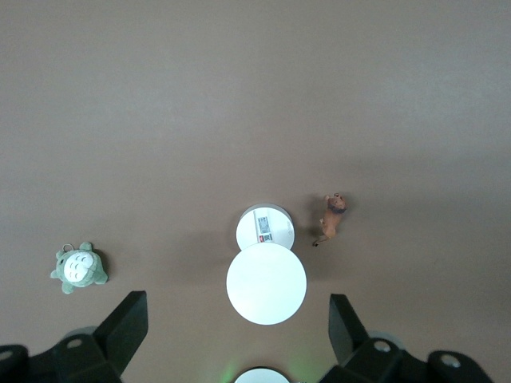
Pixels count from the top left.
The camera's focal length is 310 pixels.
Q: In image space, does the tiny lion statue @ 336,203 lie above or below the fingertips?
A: above
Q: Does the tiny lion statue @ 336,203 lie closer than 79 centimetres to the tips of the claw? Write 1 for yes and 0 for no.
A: 1
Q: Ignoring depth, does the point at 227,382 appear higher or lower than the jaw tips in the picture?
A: lower
